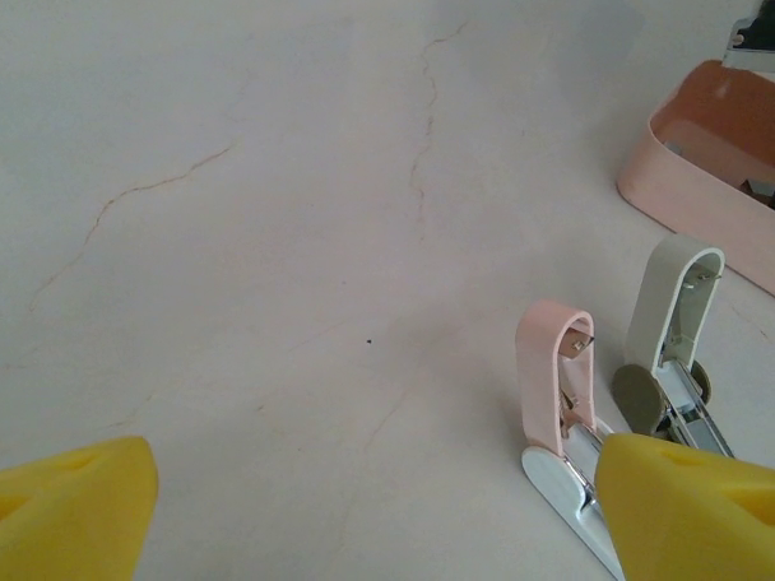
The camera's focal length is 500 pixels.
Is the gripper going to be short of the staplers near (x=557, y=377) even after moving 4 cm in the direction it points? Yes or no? yes
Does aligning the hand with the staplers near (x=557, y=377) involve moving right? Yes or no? yes
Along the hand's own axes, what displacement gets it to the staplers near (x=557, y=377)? 5.9 cm to the right, 2.7 cm down, 6.1 cm forward
